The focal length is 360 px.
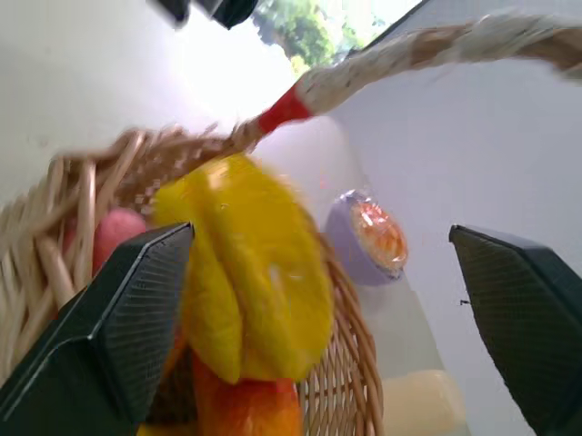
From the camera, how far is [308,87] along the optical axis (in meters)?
0.169

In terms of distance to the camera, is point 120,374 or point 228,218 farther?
point 228,218

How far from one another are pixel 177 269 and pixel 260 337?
0.049 metres

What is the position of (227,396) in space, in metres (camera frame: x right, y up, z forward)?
(-0.024, -0.073, 0.146)

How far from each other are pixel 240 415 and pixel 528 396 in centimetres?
10.8

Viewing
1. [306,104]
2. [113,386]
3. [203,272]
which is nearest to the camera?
[113,386]

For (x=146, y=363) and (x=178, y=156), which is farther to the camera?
(x=178, y=156)

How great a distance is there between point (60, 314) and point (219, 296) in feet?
0.215

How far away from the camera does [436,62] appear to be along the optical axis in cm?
14.2

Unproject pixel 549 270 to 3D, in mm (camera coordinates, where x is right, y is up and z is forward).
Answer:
(50, -10, 67)

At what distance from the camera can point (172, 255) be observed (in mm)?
87

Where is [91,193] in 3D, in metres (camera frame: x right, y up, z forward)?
(-0.067, 0.008, 0.122)

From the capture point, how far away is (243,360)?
13.0 cm

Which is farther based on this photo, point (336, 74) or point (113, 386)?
point (336, 74)

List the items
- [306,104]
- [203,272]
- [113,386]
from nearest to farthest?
[113,386]
[203,272]
[306,104]

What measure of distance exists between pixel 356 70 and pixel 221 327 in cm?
12.1

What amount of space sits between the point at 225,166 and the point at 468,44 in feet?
0.339

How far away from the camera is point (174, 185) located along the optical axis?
0.447 ft

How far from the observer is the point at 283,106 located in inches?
6.93

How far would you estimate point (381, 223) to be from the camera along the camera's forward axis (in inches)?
17.37

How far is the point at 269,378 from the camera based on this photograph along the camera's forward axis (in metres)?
0.134

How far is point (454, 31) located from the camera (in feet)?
0.439

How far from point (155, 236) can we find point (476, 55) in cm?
13.0
